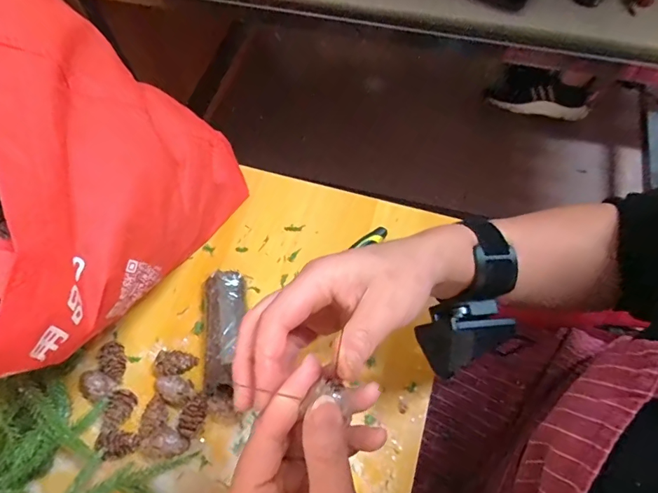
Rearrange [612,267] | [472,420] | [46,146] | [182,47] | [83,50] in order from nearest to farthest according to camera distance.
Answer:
[46,146]
[612,267]
[83,50]
[472,420]
[182,47]

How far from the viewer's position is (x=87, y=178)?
32.4 cm

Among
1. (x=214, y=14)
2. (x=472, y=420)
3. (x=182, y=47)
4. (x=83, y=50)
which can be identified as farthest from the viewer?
(x=182, y=47)

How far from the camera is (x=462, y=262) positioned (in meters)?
0.278

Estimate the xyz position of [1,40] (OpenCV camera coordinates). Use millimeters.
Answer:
(-216, -136, 290)

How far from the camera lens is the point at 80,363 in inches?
15.96

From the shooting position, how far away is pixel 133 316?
16.87 inches

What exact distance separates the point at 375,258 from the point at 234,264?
24.1cm

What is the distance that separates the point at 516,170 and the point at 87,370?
1046 millimetres

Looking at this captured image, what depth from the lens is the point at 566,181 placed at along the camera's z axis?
1.112m

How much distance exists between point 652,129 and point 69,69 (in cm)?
114.4

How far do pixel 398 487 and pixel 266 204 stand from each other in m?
0.300

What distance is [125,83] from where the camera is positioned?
0.382 metres

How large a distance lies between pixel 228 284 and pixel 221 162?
0.135m

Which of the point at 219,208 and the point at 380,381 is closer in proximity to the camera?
the point at 380,381

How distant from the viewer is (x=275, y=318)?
0.222m

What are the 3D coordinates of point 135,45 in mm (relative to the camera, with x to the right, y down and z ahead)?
(-301, -313, 683)

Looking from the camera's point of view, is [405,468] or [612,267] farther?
[405,468]

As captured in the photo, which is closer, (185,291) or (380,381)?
(380,381)

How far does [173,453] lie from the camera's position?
1.156 feet

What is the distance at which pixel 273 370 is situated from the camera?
21.0 cm

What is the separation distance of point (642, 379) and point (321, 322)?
17.0 cm

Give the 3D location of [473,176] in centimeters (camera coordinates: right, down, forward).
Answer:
(37.3, -18.2, 113.6)
